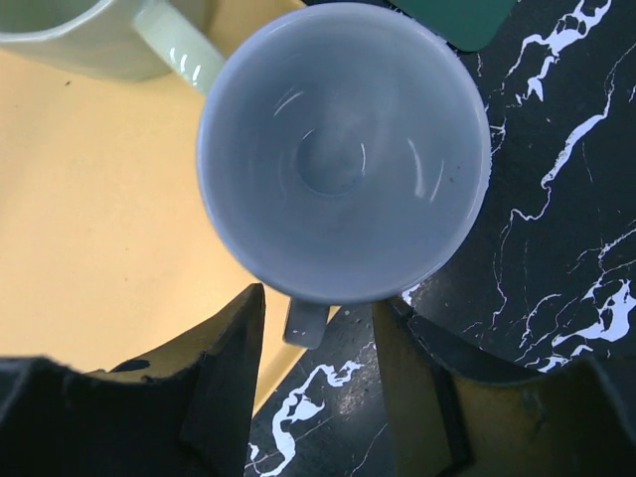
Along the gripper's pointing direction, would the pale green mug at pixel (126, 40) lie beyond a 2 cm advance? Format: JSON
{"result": true}
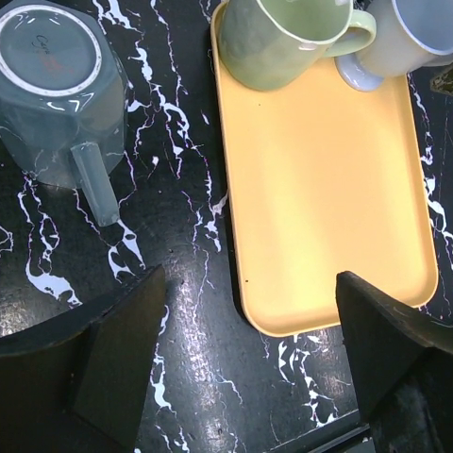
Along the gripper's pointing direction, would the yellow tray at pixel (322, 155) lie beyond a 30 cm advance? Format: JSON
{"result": false}
